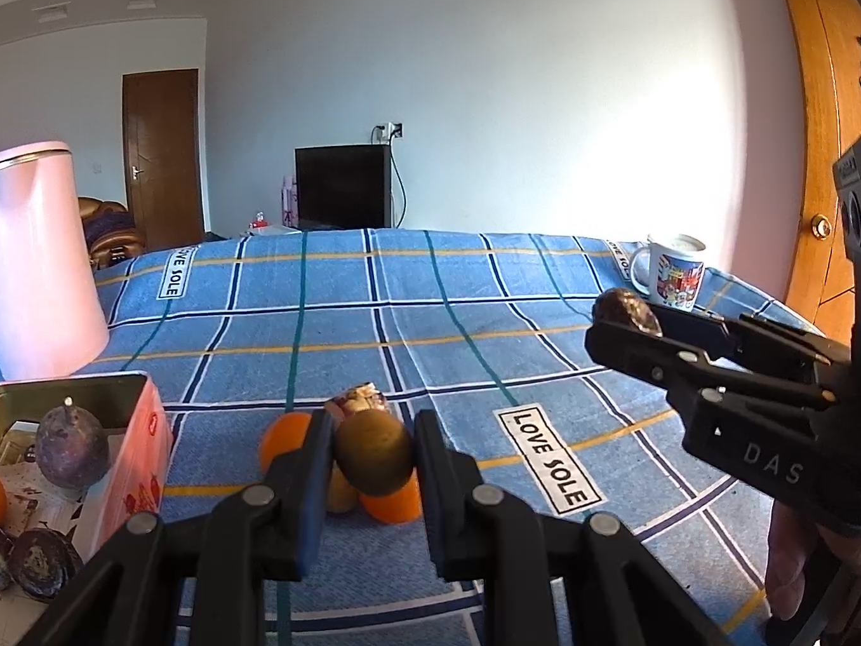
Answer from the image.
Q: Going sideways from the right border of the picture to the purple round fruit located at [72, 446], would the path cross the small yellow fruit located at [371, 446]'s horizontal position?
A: Yes
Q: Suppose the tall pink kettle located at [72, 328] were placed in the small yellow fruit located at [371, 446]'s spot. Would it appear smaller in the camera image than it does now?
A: No
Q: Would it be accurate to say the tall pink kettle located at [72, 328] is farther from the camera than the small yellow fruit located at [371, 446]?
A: Yes
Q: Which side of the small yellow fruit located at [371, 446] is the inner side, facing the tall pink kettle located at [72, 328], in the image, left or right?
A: Left
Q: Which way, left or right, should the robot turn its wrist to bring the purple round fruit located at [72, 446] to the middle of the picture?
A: Left
